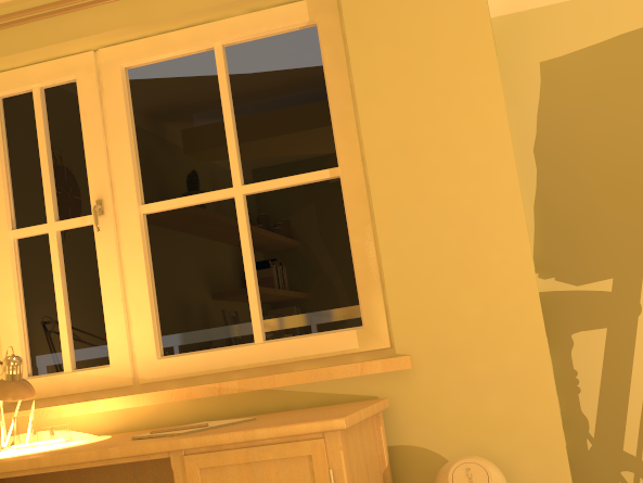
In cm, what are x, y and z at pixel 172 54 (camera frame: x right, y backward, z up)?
(-53, -344, 67)

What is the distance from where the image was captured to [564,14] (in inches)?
173

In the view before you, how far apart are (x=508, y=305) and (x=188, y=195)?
3.89ft

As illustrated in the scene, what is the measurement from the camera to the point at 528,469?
2.91 metres

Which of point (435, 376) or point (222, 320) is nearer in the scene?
point (435, 376)

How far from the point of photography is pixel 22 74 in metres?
3.56

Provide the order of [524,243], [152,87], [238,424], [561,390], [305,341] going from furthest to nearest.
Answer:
[561,390] → [152,87] → [305,341] → [524,243] → [238,424]

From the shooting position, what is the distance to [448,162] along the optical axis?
3042 mm

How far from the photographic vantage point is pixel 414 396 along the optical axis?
9.86 feet

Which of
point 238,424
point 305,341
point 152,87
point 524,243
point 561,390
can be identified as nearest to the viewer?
point 238,424

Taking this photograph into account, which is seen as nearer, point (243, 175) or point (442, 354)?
point (442, 354)

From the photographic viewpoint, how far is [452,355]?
118 inches

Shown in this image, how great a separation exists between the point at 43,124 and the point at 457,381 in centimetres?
177

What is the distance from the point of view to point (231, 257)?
11.0ft

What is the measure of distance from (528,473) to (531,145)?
188cm

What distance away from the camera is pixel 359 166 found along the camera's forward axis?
3.24m

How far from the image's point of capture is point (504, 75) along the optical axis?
4428 mm

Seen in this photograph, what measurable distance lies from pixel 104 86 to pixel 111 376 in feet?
3.43

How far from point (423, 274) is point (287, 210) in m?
0.56

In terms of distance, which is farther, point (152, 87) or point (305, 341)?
point (152, 87)

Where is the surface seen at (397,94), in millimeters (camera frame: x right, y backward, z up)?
(243, -3098, 471)

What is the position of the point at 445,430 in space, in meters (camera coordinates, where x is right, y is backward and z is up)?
(0.38, -2.98, -0.58)

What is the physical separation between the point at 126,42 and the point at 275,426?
5.61 ft
